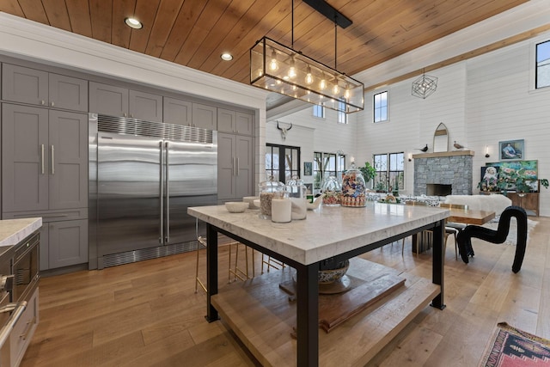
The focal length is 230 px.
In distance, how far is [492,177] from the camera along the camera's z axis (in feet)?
25.7

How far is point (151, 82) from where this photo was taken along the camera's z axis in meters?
3.22

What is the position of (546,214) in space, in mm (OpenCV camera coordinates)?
(8132, 928, 7035)

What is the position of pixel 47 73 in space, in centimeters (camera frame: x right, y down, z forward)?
(-259, -125, 267)

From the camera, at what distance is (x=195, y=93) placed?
361cm

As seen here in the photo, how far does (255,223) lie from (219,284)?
5.24ft

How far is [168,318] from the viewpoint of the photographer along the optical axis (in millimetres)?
1926

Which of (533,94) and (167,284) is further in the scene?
(533,94)

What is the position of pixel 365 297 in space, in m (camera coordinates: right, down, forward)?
(0.65, 0.82, 1.67)

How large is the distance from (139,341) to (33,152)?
8.01 ft

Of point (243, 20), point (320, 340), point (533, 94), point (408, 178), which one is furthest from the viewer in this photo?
point (408, 178)

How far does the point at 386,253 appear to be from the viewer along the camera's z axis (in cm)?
360

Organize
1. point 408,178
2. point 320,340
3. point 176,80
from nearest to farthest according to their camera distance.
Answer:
point 320,340, point 176,80, point 408,178

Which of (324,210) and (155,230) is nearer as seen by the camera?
(324,210)

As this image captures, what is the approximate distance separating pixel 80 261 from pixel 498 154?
1123 cm

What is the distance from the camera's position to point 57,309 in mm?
2053

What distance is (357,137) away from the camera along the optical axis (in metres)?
12.1

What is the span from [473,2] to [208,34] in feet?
8.56

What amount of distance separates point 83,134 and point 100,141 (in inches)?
6.8

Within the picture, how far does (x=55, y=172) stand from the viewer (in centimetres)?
270

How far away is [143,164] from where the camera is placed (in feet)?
10.6

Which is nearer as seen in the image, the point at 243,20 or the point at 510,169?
the point at 243,20

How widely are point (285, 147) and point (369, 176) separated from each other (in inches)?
181
